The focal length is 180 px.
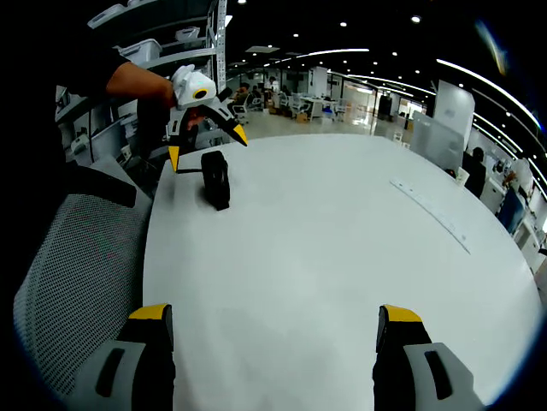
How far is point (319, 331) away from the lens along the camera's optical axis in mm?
161

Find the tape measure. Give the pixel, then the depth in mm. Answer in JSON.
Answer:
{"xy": [215, 178], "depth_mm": 309}

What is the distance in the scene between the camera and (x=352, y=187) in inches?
14.57

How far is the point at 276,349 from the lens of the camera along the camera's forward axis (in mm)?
147

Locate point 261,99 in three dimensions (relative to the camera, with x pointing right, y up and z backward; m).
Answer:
(-0.407, 3.543, -4.605)

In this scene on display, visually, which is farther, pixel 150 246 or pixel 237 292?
pixel 150 246

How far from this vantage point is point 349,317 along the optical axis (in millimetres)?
171

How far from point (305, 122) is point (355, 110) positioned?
192.6 cm

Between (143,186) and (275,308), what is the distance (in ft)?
4.958

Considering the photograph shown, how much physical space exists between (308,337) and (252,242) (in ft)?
0.487

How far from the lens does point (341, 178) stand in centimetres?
39.8

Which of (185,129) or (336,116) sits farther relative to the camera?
(336,116)

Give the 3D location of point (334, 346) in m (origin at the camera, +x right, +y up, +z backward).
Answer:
(0.062, -0.134, -0.147)

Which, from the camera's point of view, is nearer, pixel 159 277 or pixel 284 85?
pixel 159 277

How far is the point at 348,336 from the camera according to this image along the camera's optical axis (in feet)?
0.503

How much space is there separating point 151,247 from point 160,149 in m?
1.016

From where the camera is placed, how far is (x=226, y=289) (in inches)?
7.80

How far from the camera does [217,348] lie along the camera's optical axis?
0.474 ft
